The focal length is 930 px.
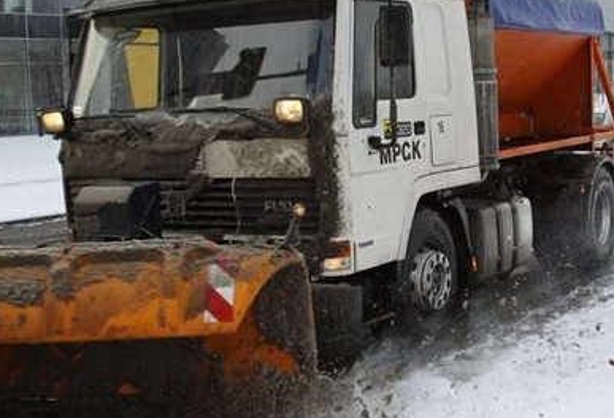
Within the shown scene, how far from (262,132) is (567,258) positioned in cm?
553

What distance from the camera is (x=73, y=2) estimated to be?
4495cm

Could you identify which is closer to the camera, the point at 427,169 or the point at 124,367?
the point at 124,367

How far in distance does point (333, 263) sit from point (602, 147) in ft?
20.2

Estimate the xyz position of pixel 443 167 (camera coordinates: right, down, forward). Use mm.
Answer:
(1030, -310, 7047)

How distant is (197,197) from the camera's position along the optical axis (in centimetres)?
609

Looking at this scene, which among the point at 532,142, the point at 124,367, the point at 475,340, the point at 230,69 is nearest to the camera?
the point at 124,367

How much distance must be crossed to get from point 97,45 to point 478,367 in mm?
3553

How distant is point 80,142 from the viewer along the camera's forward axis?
6554 millimetres

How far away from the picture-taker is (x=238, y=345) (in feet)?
17.3

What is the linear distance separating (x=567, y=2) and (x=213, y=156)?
5469 mm

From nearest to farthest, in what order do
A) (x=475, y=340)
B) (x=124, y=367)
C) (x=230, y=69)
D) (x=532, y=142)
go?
(x=124, y=367) < (x=230, y=69) < (x=475, y=340) < (x=532, y=142)

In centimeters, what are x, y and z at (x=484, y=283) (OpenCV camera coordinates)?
(175, 73, 917)

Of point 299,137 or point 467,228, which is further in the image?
point 467,228

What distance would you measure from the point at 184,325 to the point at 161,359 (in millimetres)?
606

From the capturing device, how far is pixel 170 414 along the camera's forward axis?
570 centimetres

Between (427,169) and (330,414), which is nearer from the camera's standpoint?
(330,414)

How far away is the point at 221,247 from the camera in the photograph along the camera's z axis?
197 inches

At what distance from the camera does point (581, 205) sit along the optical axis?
398 inches

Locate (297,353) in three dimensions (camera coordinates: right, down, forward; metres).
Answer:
(-0.05, 0.81, 5.25)

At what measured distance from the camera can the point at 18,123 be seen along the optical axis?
4293cm

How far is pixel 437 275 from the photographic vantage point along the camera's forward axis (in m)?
7.17

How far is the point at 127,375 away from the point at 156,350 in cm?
21
